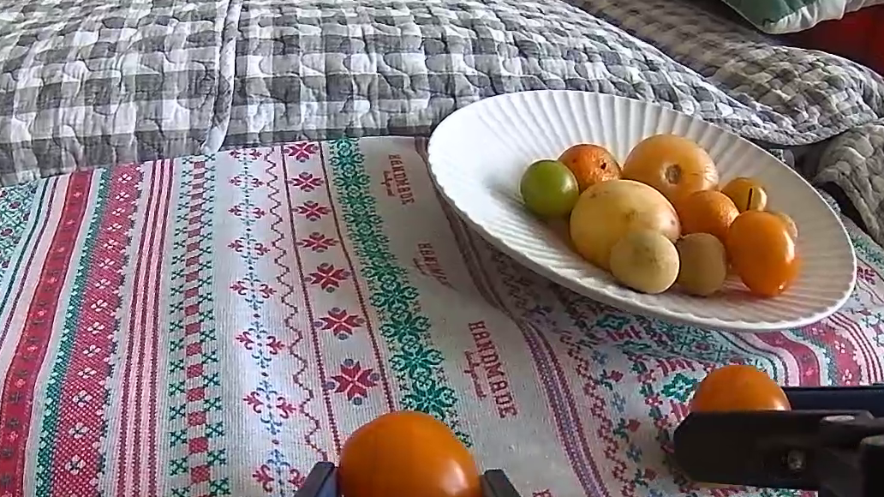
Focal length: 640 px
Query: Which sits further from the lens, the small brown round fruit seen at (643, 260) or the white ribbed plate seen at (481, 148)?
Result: the white ribbed plate
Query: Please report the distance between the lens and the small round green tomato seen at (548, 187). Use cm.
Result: 27.8 centimeters
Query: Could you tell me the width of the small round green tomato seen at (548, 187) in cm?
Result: 2.6 centimeters
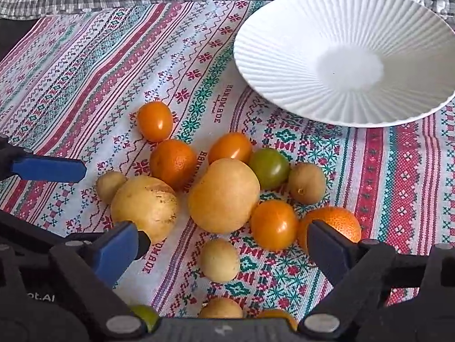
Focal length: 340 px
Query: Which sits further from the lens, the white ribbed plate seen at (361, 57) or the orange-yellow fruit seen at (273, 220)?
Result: the white ribbed plate
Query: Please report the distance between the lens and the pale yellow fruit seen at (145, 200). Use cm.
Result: 22.1 centimeters
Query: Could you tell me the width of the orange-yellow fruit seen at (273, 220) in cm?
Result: 3.0 centimeters
